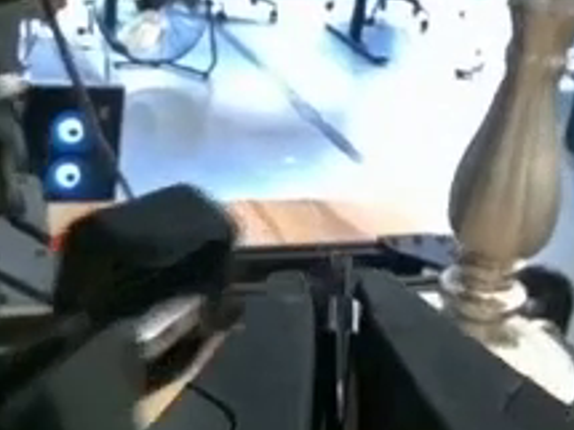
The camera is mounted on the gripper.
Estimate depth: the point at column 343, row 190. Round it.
I'd estimate 291 centimetres.

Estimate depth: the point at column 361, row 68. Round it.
I'd estimate 432 centimetres.

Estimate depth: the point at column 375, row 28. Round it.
I'd estimate 501 centimetres.

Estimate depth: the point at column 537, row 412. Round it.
I'd estimate 7 centimetres.

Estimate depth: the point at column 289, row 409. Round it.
I'd estimate 7 centimetres.

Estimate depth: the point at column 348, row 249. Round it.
I'd estimate 63 centimetres.

